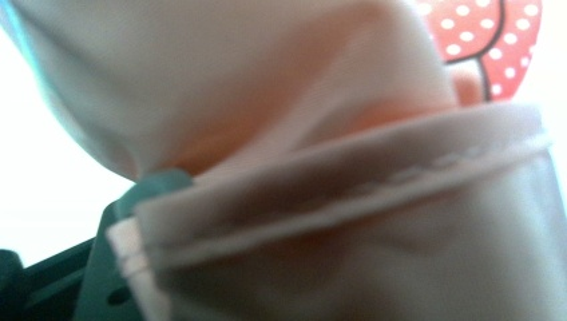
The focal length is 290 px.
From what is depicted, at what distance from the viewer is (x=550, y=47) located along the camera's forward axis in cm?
29.6
